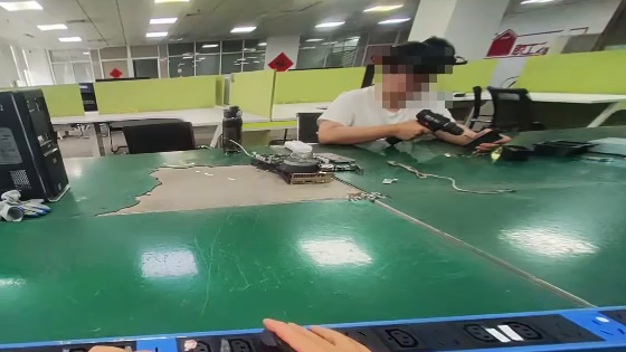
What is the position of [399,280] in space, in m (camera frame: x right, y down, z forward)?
(0.126, 0.211, 0.605)

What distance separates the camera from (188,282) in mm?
498

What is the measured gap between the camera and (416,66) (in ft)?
6.035

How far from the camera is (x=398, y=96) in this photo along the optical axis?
6.097 ft

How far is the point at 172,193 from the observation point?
96.2 cm

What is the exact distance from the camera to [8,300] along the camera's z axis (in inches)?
14.42

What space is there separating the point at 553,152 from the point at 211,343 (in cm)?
165.1

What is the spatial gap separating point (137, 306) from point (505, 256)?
633mm

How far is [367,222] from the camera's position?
0.849m

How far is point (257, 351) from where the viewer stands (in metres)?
0.330

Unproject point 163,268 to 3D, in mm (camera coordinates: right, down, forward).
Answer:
(-226, 195, 525)

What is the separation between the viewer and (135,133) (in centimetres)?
196.7

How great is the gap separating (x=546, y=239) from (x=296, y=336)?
27.11 inches

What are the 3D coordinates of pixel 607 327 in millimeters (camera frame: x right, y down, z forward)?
(294, 223, 502)

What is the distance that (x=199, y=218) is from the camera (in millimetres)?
782

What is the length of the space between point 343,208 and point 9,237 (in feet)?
2.534
